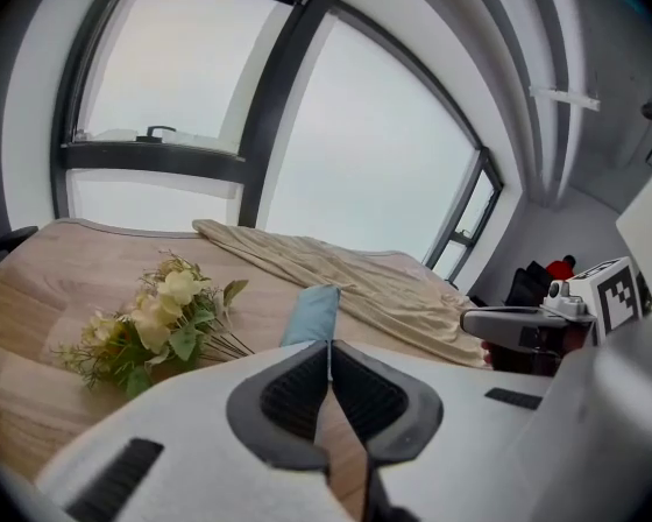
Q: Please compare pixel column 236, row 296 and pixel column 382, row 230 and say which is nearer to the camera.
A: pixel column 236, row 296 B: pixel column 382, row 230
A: A
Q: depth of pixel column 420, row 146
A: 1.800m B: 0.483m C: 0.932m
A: C
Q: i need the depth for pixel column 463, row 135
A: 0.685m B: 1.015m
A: B
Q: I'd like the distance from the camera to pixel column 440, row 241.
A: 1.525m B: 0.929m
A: A
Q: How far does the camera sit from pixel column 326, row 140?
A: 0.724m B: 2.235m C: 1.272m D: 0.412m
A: A
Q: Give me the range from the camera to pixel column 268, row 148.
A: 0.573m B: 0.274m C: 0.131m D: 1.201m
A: A
